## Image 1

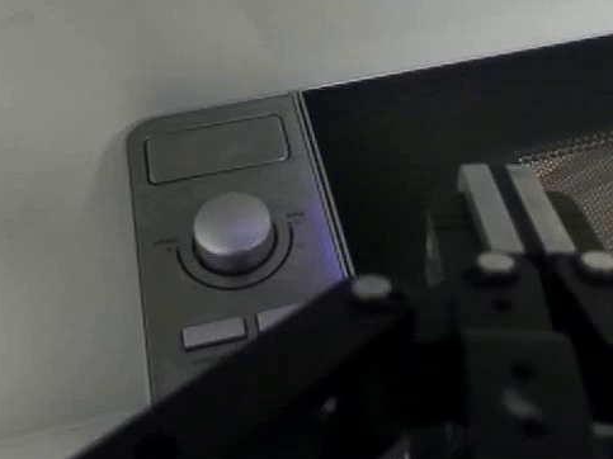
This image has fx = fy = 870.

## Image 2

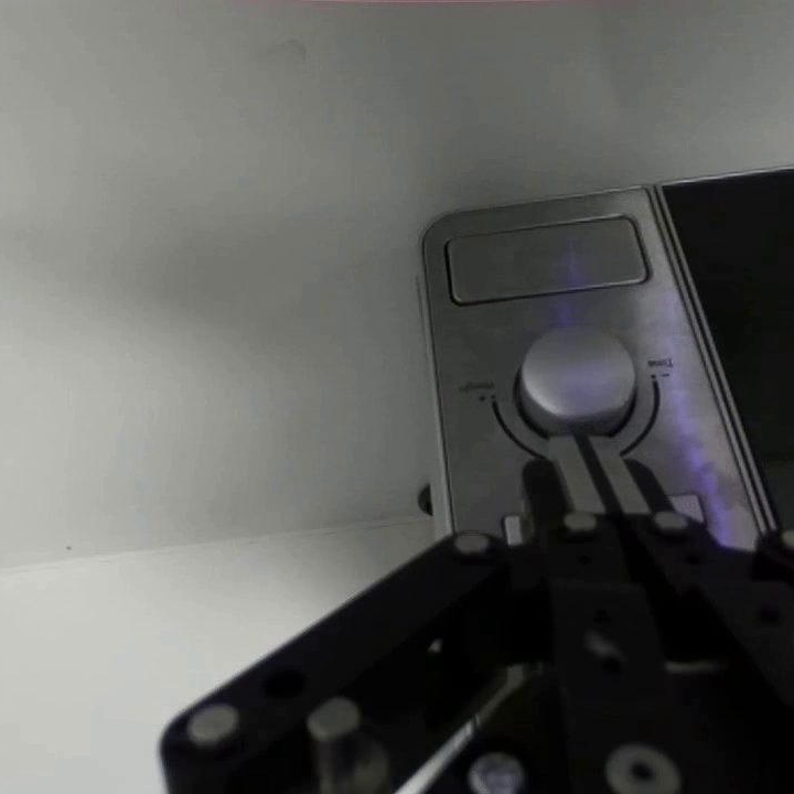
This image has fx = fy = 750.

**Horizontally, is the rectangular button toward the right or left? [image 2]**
right

